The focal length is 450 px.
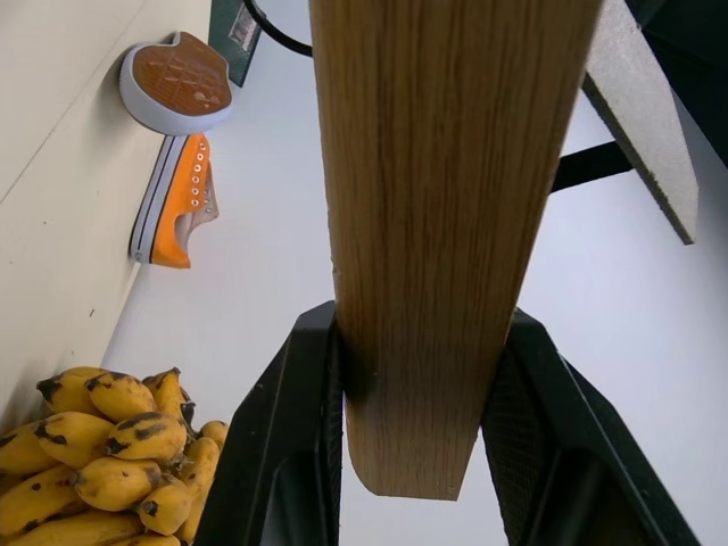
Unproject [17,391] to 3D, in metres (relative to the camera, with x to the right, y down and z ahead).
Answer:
(-0.276, 0.096, 0.353)

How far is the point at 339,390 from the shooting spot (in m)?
0.078

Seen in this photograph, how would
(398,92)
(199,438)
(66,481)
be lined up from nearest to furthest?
(398,92) → (66,481) → (199,438)

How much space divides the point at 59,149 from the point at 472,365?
347 mm

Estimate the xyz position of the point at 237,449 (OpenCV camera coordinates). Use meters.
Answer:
(-0.017, 0.024, 0.060)

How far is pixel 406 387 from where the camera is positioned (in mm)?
81

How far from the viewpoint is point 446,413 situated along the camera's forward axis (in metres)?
0.086

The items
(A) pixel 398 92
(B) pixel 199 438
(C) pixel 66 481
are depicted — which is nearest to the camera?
(A) pixel 398 92

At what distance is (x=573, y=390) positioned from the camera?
65 millimetres

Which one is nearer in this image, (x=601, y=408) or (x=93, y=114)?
(x=601, y=408)

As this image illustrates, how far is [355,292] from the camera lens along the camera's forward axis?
6.9 cm

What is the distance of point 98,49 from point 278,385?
0.377 meters

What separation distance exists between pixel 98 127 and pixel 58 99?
0.079 meters

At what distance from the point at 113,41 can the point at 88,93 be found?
57 mm

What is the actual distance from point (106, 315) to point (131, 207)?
13.2 cm

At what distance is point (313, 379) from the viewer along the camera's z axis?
66mm

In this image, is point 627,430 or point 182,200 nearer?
point 627,430

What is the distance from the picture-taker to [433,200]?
0.059m

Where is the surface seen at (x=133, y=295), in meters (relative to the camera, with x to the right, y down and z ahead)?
(-0.324, 0.033, 0.632)

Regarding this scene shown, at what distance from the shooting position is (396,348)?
0.074 m

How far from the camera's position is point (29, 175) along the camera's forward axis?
0.280m

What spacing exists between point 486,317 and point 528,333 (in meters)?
0.012
